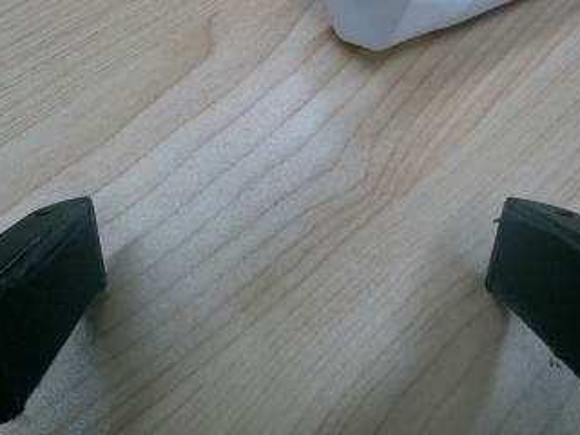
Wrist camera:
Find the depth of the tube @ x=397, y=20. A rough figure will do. 0.10 m
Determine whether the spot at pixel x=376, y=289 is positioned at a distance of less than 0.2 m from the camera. yes
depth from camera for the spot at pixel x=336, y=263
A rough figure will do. 0.10 m
